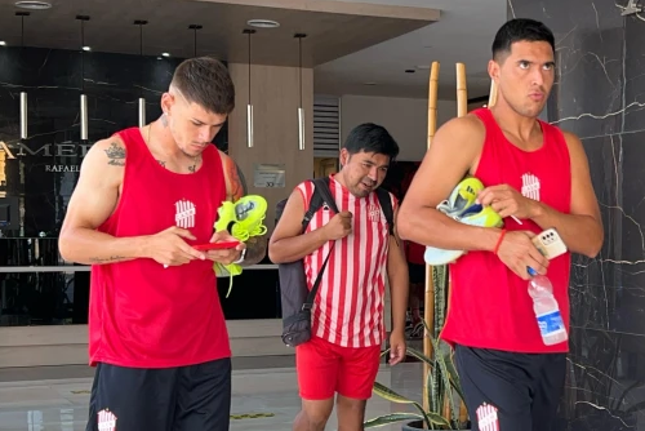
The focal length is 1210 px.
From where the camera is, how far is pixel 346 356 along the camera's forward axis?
461cm

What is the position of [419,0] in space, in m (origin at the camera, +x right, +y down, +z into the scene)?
(0.88, -1.93, 10.78)

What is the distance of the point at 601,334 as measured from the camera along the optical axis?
4.52m

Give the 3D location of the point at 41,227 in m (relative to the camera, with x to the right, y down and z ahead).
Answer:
(-2.95, 0.13, 13.08)

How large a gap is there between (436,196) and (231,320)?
8.80 meters

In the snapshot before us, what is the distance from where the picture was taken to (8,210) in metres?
12.5

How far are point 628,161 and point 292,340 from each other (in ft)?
4.68

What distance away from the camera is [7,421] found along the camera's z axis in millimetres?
7850

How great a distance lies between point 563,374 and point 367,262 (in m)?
1.59

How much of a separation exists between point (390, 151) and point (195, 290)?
1552 mm

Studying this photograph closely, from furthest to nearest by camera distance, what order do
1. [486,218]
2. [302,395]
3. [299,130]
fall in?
[299,130]
[302,395]
[486,218]

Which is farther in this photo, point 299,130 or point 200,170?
point 299,130

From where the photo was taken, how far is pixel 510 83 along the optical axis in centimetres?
314

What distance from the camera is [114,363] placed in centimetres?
317

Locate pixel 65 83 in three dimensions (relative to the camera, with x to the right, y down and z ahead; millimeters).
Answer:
(-2694, -1394, 13001)

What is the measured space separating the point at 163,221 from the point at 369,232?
155 centimetres

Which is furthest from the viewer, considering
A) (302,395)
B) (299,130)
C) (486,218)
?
(299,130)

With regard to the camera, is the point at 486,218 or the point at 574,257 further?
the point at 574,257

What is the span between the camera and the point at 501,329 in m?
3.03

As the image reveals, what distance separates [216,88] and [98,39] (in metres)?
9.62

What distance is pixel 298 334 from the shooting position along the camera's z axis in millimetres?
4565

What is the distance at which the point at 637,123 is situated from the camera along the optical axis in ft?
14.2
